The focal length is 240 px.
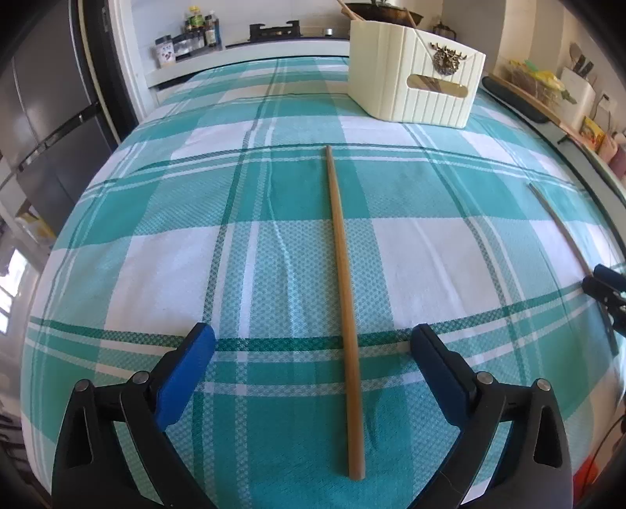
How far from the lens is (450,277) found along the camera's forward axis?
130mm

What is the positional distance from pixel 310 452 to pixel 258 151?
22.8 centimetres

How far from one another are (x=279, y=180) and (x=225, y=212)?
49 millimetres

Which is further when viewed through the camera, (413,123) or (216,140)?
(413,123)

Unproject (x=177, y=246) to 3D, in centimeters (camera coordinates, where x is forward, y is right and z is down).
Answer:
(14.5, -8.9, -0.9)

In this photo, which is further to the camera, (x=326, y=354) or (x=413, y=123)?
(x=413, y=123)

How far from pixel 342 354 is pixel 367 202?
10.6 centimetres

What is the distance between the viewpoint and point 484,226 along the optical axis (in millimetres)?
154

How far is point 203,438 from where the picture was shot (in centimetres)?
8.2

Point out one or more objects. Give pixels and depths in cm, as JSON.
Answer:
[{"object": "wooden chopstick", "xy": [344, 273], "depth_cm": 13.1}, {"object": "cream utensil caddy", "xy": [414, 86], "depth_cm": 20.9}, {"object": "teal plaid tablecloth", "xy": [156, 219], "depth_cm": 16.0}]

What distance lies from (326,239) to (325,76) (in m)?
0.417

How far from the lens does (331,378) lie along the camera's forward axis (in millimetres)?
102

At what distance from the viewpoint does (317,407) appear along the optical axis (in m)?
0.094

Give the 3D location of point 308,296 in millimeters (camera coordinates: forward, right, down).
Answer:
(126, -1, 20)

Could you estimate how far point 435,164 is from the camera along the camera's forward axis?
0.198 metres

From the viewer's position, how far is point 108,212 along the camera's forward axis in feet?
0.557

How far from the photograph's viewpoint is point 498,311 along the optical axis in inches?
4.53

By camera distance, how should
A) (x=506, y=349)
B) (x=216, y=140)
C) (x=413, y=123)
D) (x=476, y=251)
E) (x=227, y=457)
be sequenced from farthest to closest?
1. (x=413, y=123)
2. (x=216, y=140)
3. (x=476, y=251)
4. (x=506, y=349)
5. (x=227, y=457)
